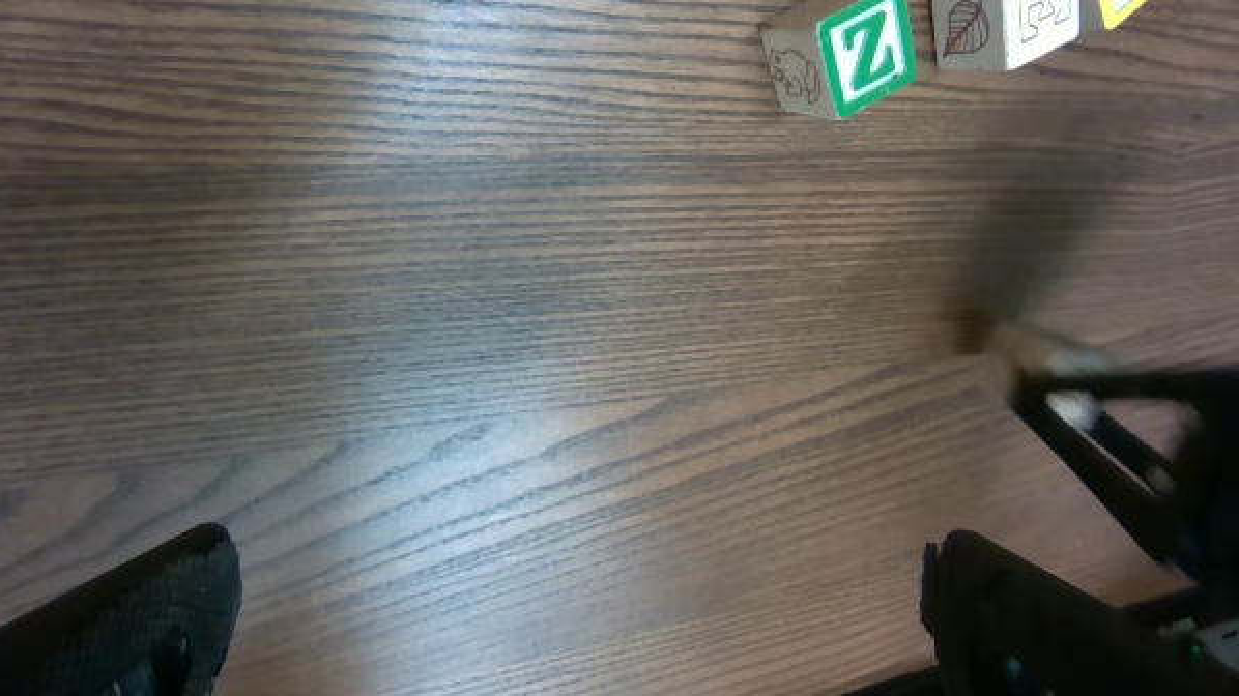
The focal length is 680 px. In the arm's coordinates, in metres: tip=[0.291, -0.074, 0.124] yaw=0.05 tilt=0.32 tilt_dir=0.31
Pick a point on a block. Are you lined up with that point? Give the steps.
Block: at (840, 54)
Going straight down, the gripper lands at: (447, 282)
Error right in the picture ≈ 0.113 m
Error up in the picture ≈ 0.068 m
Picture right, in the arm's axes = (cos(yaw), sin(yaw)) = (cos(0.05), sin(0.05)) = (0.999, 0.050)
Picture up, in the arm's axes = (-sin(yaw), cos(yaw)) = (-0.050, 0.999)
Move = error right × picture right + error up × picture up = 0.113 × (0.999, 0.050) + 0.068 × (-0.050, 0.999) = (0.109, 0.074) m
Goal = tip + move = (0.291, -0.074) + (0.109, 0.074) = (0.400, 0.000) m
Length of the move = √(0.109² + 0.074²) = 0.132 m
Lined up (within 0.02 m)? 0.132 ≥ 0.02, so no
